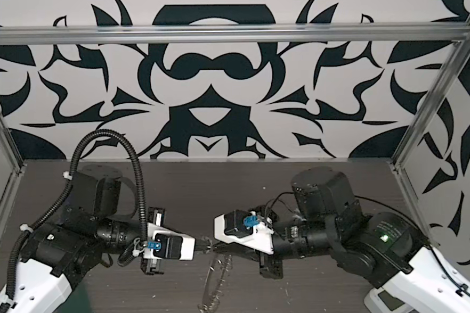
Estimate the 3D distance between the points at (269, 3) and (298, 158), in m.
0.498
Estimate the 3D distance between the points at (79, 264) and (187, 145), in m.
0.774
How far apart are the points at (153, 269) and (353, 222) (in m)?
0.282
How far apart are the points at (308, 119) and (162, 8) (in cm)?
52.1
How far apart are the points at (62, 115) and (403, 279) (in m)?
0.976
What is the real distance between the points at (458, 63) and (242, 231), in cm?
84.6
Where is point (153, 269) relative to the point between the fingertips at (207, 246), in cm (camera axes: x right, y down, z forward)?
-8.0, 2.7, -5.5
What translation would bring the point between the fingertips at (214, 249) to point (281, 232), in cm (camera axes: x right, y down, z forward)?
8.9, -3.4, -8.2
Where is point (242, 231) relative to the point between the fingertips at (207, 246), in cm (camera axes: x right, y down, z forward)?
4.1, -3.3, -12.4
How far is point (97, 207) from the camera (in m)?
0.553
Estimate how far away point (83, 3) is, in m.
0.908
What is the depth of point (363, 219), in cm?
53.2
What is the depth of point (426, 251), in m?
0.471
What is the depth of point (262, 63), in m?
1.035
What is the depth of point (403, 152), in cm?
122.5
